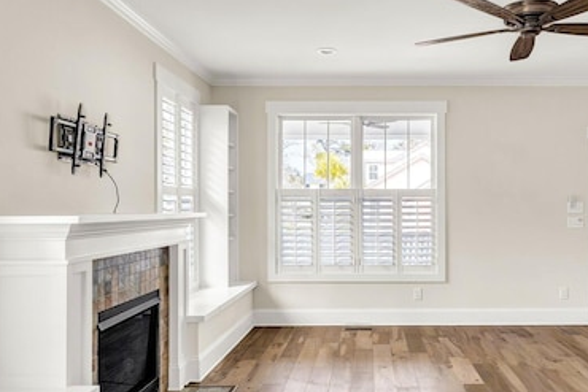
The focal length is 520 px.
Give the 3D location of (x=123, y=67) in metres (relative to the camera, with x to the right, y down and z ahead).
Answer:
(-1.12, -0.86, 3.73)

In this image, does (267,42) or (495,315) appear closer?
(267,42)

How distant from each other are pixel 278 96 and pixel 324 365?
281 centimetres

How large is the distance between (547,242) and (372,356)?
7.54 ft

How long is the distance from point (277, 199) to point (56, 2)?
300 centimetres

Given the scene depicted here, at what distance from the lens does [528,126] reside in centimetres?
517

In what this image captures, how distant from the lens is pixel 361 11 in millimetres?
3513

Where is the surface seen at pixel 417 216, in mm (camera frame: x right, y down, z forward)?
(1303, 217, 5356)

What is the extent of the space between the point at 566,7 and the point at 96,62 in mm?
2720

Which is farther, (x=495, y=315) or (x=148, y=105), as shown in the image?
(x=495, y=315)

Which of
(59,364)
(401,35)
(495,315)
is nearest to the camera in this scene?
(59,364)

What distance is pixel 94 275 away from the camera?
2790 mm

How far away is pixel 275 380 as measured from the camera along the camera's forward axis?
3871 mm

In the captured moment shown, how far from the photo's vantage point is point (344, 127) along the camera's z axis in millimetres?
5513

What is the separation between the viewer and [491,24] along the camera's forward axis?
3576 millimetres

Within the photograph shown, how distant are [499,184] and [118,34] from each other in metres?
3.75

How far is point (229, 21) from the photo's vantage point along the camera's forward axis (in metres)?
3.86

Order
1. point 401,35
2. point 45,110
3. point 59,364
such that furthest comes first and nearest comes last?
point 401,35
point 45,110
point 59,364

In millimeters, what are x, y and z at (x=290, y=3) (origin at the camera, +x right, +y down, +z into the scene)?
(-11, -1252, 3451)

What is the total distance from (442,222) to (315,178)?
141 centimetres

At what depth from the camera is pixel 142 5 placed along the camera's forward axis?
3.64m

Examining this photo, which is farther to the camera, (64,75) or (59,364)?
(64,75)

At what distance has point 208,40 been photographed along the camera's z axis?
4345mm
